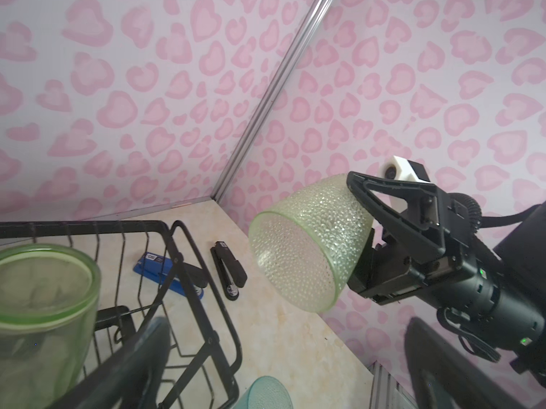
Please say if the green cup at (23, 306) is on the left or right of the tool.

left

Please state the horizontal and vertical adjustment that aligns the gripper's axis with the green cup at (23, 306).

146 millimetres left, 26 millimetres down

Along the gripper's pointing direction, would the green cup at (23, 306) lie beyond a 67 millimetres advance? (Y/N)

N

